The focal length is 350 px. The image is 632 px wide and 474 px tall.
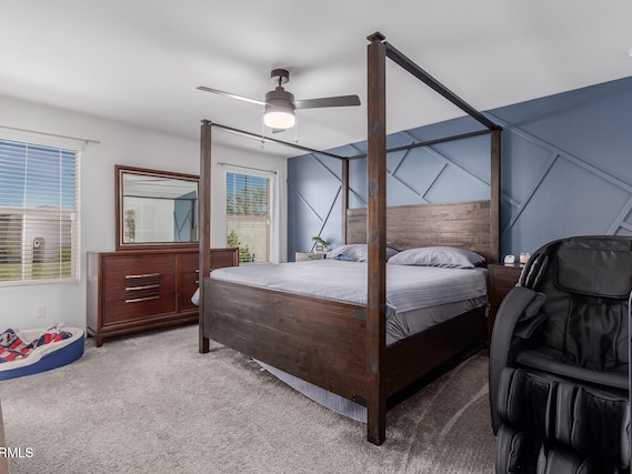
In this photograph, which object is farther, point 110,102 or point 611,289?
point 110,102

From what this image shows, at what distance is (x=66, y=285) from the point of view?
3.69 metres

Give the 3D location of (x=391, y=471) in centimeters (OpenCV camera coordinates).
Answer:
(35, 109, 163)

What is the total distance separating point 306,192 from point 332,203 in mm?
614

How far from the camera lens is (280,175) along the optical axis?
5689mm

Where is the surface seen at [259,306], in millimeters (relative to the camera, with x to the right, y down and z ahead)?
(-418, 514, 2559)

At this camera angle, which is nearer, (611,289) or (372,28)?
(611,289)

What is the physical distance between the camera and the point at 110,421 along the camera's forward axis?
2.03 meters

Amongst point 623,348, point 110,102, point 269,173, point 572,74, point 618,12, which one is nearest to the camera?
point 623,348

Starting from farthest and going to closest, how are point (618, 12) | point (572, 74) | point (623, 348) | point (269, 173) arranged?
point (269, 173) → point (572, 74) → point (618, 12) → point (623, 348)

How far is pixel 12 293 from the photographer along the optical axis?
3.35 m

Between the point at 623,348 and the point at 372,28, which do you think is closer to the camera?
the point at 623,348

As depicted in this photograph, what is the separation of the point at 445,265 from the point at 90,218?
12.6 feet

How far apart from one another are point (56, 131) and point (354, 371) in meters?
3.85

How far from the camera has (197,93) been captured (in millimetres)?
3217

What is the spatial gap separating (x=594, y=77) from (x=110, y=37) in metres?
3.72

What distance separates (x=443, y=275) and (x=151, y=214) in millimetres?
3470

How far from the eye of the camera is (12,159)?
3.38 meters

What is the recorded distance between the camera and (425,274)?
2860mm

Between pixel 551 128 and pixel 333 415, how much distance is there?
10.5 feet

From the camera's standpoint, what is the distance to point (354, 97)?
2.57 m

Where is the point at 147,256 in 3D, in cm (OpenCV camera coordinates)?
(-183, 22, 375)

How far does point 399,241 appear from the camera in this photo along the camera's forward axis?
4281 mm
